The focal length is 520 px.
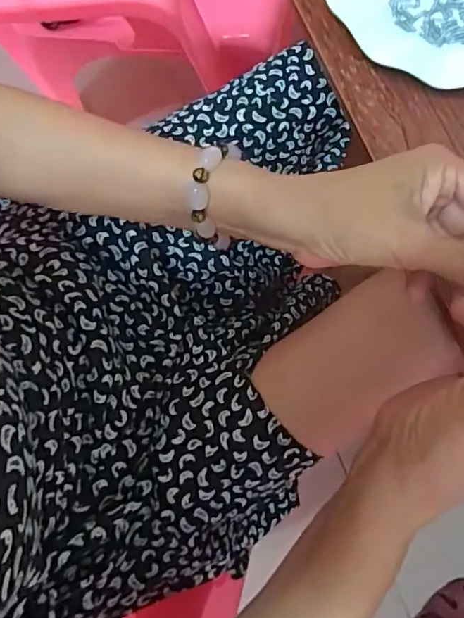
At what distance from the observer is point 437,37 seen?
31.2cm

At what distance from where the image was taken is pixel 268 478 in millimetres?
399

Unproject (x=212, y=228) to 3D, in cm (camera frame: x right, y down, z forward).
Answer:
(-0.7, -4.8, 28.1)

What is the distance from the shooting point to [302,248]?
261 millimetres

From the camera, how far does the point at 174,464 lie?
39.8 cm

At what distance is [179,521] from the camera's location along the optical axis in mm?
400

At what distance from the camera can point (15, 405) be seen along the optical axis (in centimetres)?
28.9

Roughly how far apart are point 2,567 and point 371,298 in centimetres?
24.7

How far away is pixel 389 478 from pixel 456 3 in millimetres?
311

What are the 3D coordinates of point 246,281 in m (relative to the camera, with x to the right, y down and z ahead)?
(0.021, -0.034, 0.514)

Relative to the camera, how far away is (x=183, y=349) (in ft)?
1.463

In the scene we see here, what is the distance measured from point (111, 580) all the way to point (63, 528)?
0.074m

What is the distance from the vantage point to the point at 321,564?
272 millimetres

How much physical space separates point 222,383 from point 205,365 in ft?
0.092

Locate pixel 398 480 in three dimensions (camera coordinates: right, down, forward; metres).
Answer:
(0.078, 0.072, 0.237)

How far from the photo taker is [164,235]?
46.5cm
